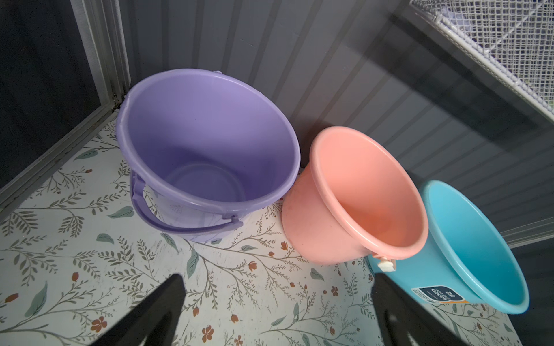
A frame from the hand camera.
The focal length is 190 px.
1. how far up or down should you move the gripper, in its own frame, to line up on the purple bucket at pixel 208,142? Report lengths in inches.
1.1 down
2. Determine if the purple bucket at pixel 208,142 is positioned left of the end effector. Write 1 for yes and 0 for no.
1
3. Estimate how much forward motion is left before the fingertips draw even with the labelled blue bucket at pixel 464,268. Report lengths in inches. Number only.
5.1
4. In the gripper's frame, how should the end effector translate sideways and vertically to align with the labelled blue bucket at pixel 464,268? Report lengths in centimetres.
27.1 right and 15.4 down
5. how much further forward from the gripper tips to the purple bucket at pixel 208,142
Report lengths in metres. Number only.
0.282
